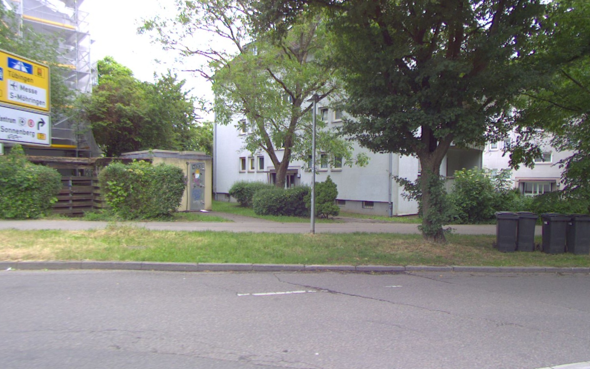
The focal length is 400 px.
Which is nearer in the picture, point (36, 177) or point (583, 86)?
point (583, 86)

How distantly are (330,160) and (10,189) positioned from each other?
13.3 meters

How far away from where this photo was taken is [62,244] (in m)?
7.69

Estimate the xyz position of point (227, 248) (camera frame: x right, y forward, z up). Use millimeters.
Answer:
(-1415, 8369, -1291)

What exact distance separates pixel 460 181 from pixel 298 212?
25.3 ft

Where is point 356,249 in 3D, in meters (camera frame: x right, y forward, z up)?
(1.32, 8.62, -1.34)

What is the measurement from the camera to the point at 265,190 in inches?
712

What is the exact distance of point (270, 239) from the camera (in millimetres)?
9317

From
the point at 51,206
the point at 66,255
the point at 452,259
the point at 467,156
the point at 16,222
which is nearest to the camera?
the point at 66,255

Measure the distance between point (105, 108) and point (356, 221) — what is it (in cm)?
1382

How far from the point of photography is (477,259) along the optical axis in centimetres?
862

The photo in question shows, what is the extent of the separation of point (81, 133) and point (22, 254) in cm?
1635

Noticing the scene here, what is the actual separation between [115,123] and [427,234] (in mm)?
17506

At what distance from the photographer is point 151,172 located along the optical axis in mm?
14420

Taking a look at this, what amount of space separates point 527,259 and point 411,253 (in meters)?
2.47

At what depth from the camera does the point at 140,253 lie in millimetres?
7364

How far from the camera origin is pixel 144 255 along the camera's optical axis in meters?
7.34

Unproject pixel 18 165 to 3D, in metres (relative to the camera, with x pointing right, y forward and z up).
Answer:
(-9.31, 13.29, 0.63)

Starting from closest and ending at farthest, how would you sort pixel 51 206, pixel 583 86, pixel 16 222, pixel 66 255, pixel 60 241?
1. pixel 66 255
2. pixel 60 241
3. pixel 583 86
4. pixel 16 222
5. pixel 51 206

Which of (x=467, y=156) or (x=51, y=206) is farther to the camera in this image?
(x=467, y=156)

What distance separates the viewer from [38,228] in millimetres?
9910

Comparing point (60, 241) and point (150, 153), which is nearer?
point (60, 241)

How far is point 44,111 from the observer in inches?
340
